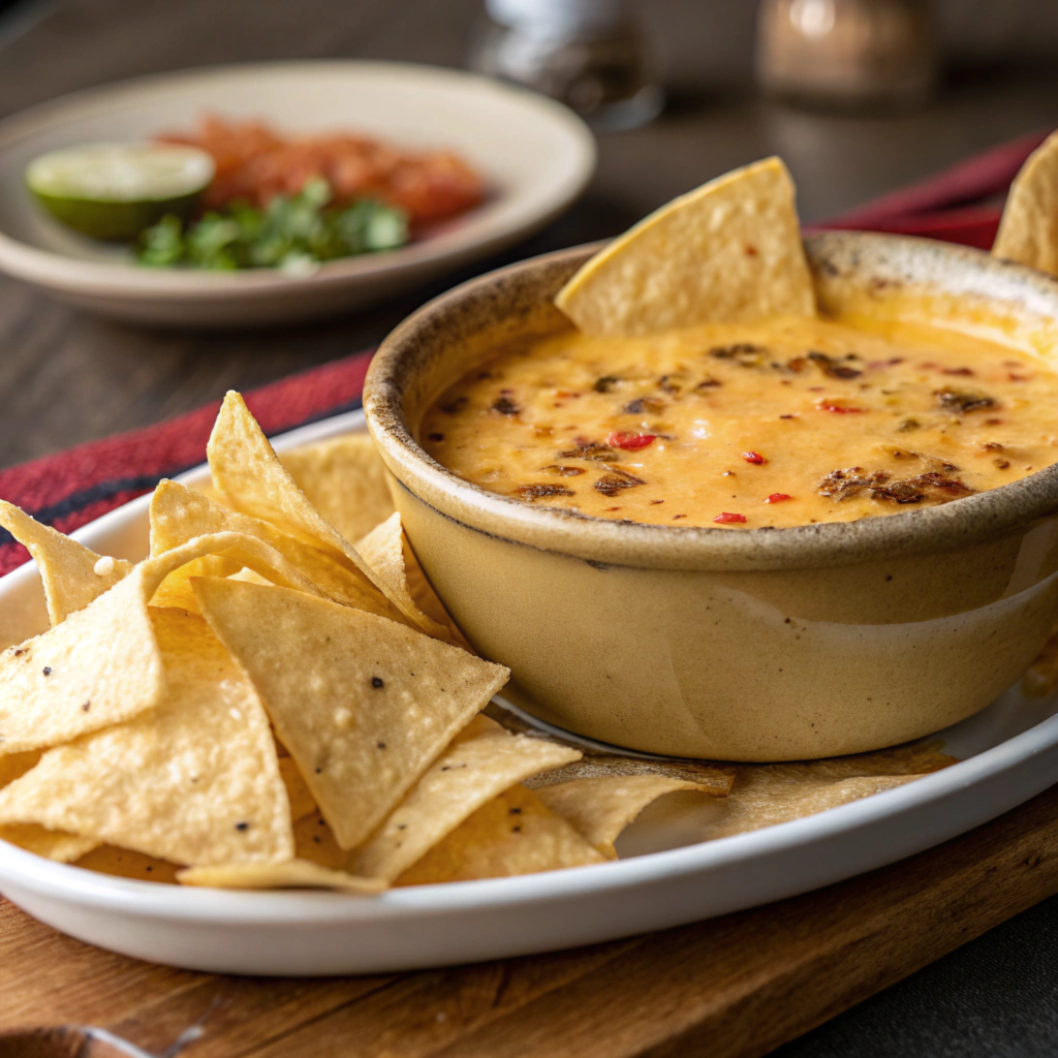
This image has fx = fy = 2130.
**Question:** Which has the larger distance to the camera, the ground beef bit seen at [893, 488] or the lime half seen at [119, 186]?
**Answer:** the lime half

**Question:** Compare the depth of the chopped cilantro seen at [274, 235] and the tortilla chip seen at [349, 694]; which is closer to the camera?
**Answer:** Pretty sure it's the tortilla chip.

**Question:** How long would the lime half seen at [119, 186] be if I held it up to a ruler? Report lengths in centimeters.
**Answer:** around 5.3 centimeters

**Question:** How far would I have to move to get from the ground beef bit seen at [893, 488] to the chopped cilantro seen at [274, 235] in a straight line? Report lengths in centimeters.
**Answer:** 27.5 centimeters or so.

